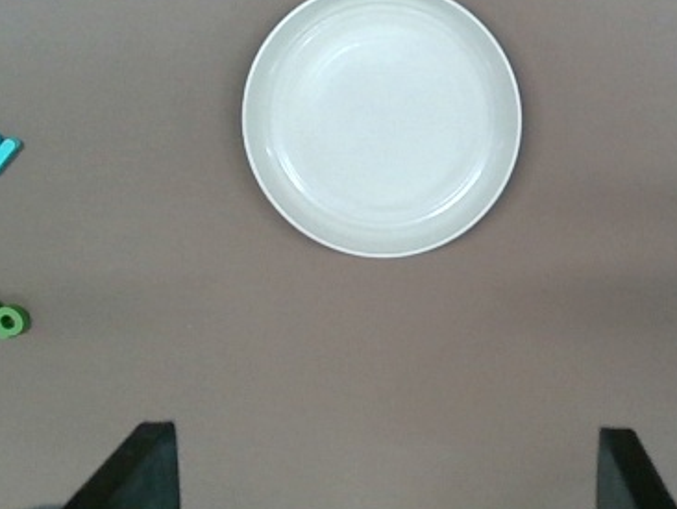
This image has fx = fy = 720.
(1) The spot at pixel <261, 435> or the spot at pixel <529, 143>, which one's closer?
Solution: the spot at pixel <529, 143>
(2) Judging by depth only, is the spot at pixel <361, 13> nearer to the viewer than the spot at pixel <39, 230>?
Solution: yes
(3) Who's closer to the camera, the spot at pixel <219, 487> or the spot at pixel <640, 13>?
Solution: the spot at pixel <640, 13>
(4) How far from the camera would you say the spot at pixel <590, 145> is?
Solution: about 51.5 centimeters
(5) What's the as-the-crow-flies distance from the spot at pixel <640, 13> to the spot at pixel <261, 435>?
Solution: about 44.7 centimeters
(6) The spot at pixel <529, 143> and the spot at pixel <39, 230>: distance?
Solution: about 37.8 centimeters
